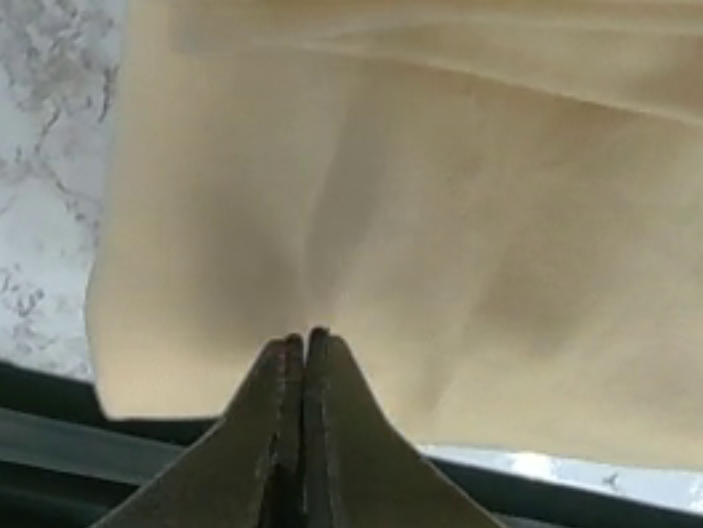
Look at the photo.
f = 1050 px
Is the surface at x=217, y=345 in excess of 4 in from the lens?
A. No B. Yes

B

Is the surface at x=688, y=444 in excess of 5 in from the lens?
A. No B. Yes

B

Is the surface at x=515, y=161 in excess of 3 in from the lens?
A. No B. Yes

B

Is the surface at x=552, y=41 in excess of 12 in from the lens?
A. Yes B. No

B

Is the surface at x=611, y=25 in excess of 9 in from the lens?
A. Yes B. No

B

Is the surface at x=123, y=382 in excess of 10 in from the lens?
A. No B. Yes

A

